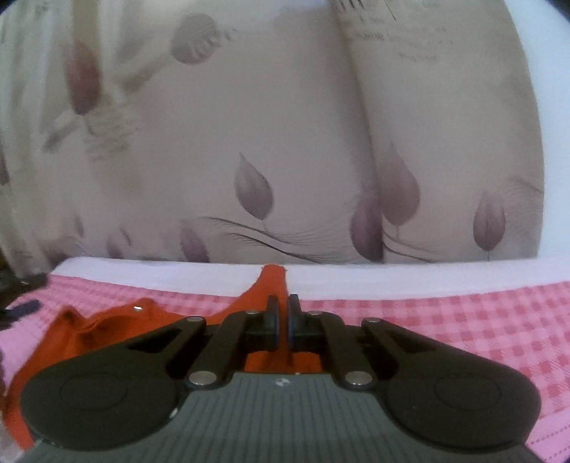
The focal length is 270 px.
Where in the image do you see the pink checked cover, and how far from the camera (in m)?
(445, 320), 0.213 m

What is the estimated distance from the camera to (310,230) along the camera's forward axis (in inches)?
13.70

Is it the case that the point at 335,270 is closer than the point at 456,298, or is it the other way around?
the point at 456,298

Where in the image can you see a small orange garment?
(89, 331)

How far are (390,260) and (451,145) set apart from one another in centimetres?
16.0

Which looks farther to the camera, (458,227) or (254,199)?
(254,199)

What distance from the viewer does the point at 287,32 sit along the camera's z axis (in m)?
0.23

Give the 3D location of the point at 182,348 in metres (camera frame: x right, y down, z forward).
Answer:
(-0.028, 0.031, 0.067)

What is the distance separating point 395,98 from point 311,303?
0.756ft

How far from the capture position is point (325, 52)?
23.7 centimetres

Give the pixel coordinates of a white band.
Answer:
(392, 274)

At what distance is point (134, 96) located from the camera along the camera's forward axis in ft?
1.02

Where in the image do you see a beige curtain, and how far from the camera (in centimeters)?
(285, 142), 30.3 centimeters

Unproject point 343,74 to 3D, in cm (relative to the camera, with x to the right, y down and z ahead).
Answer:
(6.7, -17.9, 24.4)

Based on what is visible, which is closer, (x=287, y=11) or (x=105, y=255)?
(x=287, y=11)

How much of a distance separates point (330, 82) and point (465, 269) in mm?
271

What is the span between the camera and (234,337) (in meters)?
0.07

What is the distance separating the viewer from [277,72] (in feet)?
0.86

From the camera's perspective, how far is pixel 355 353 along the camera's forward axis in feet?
0.22

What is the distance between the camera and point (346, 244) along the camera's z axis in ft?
1.11

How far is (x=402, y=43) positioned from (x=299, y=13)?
0.403 feet
